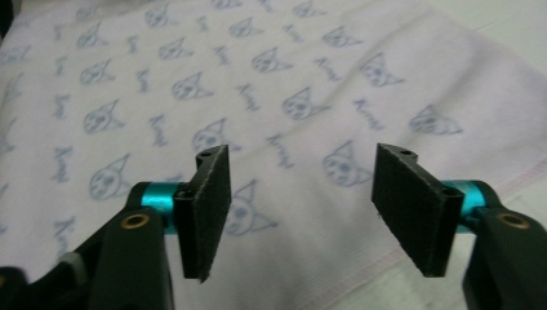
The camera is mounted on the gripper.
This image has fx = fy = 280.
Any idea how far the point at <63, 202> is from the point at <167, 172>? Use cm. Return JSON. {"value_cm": 5.6}
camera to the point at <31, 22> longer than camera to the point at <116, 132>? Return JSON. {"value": true}
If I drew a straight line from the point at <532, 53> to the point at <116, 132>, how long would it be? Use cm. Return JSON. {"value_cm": 29.2}
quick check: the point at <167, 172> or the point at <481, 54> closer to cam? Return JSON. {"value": "point at <167, 172>"}
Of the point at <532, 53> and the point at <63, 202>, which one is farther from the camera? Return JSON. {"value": "point at <532, 53>"}
